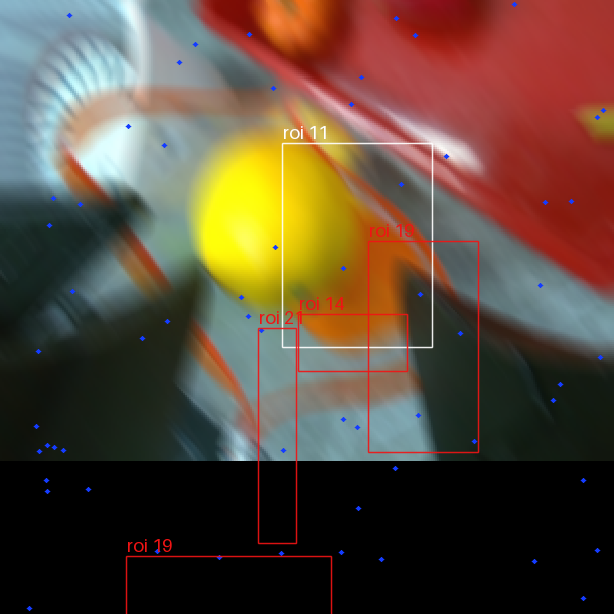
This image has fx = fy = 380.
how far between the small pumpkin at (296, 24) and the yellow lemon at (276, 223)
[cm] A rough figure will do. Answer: 29 centimeters
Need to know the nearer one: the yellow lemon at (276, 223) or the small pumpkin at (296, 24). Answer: The yellow lemon
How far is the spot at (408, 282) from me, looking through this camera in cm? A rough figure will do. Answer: 13 centimeters
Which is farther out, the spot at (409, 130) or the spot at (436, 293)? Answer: The spot at (409, 130)
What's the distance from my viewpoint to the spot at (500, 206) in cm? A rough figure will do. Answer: 26 centimeters
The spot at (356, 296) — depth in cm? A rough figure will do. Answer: 18 centimeters
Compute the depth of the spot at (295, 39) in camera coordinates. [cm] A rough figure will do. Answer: 35 centimeters
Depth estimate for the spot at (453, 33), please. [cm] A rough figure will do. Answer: 34 centimeters
